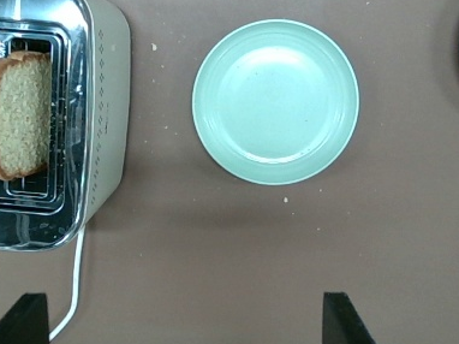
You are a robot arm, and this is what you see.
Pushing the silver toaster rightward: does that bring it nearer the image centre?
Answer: Yes.
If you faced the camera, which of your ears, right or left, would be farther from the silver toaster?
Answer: Left.
